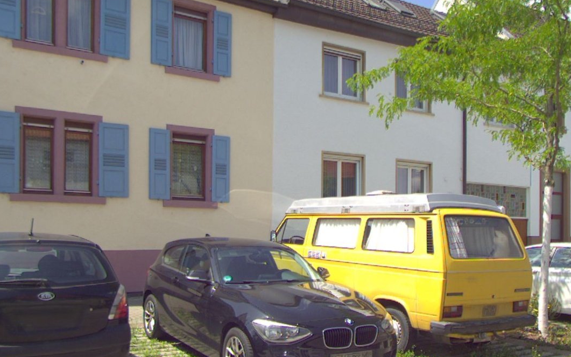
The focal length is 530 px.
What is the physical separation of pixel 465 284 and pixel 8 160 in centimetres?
872

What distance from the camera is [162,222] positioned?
11987mm

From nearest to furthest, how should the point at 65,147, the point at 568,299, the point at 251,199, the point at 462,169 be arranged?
the point at 568,299, the point at 65,147, the point at 251,199, the point at 462,169

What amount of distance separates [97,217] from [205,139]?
122 inches

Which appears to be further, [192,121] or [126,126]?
[192,121]

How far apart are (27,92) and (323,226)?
21.9 feet

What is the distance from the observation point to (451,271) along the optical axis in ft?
20.5

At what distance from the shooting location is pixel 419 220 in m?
6.63

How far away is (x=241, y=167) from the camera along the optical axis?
13239 mm

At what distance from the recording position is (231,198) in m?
13.0

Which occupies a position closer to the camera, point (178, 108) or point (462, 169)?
point (178, 108)

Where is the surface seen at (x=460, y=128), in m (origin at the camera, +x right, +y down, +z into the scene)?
(5.60, -1.49, 17.45)

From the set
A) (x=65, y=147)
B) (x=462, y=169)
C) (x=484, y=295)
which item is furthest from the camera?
(x=462, y=169)

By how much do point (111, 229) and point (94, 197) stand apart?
735 mm

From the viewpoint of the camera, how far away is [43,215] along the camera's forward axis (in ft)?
34.9

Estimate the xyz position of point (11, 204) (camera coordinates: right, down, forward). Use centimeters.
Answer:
(-543, 49, 1034)

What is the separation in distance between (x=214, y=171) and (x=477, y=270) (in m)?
7.58

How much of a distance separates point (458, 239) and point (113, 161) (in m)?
7.34

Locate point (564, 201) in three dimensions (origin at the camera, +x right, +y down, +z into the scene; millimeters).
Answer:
(10432, 870, 20188)

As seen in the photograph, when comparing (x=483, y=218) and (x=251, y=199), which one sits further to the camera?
(x=251, y=199)

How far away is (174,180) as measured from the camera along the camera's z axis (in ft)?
42.0

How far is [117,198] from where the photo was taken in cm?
1147

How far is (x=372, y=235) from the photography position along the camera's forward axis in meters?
7.32
